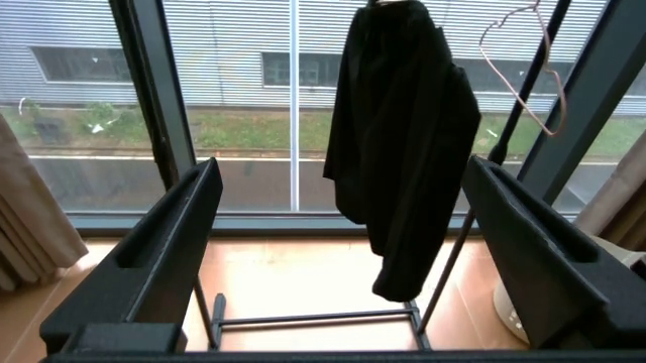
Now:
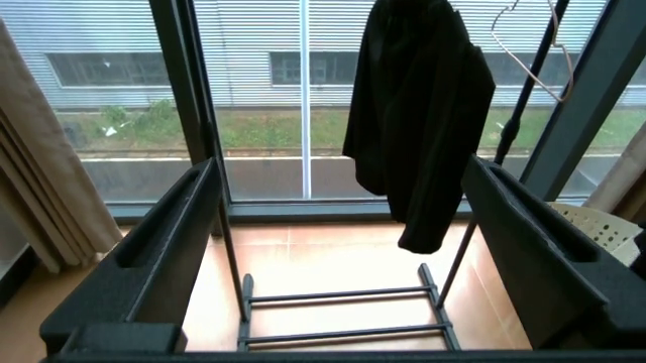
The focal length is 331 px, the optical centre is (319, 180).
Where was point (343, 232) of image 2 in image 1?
[330, 247]
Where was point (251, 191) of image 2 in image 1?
[233, 201]
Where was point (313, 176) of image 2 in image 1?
[301, 183]
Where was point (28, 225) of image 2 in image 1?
out of view
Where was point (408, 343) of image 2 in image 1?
out of view
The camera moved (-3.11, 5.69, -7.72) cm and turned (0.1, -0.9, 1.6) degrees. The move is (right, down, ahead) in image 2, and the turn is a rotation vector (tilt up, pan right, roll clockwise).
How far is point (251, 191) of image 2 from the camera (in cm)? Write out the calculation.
Same point in image 1: (233, 201)
Lens distortion: small
With the camera's turn undone = (233, 201) rotated by (-0.1, 0.9, -1.6) degrees = (239, 204)
Parallax in y = 204 − 191 = 13 px
Pixels from centre = 204 − 180 = 24 px
Depth = (focal length × move down − pixels from centre × move ahead) / parallax = (331 × 5.69 − 24 × (-7.72)) / 13 = (1883.39 − (-185.28)) / 13 = 2068.67 / 13 = 159.1 cm
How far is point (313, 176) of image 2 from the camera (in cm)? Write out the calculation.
Same point in image 1: (301, 183)
Lens distortion: small
With the camera's turn undone = (301, 183) rotated by (-0.1, 0.9, -1.6) degrees = (306, 184)
Parallax in y = 184 − 176 = 8 px, too small to triangulate
Estimated depth ≈ 155.7 cm
